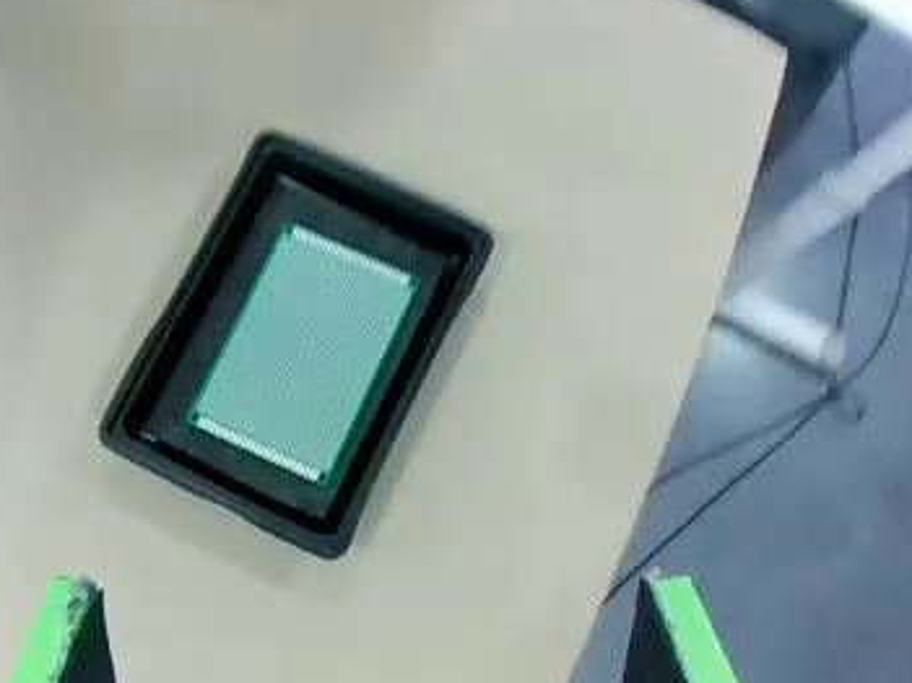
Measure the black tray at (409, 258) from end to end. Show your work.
Actual span ≈ 18.8 cm
Edge pixels: (216, 501), (377, 178)
Span in pixels = √((377 − 216)² + (501 − 178)²) = 361 px
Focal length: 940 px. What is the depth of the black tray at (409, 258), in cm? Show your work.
Depth = focal length × actual span / span in pixels = 940 × 18.8 / 361 = 49.0 cm
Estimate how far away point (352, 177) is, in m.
0.493
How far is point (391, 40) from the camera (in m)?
0.542
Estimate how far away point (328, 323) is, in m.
0.495
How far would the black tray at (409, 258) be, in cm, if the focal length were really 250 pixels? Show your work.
Depth = focal length × actual span / span in pixels = 250 × 18.8 / 361 = 13.0 cm
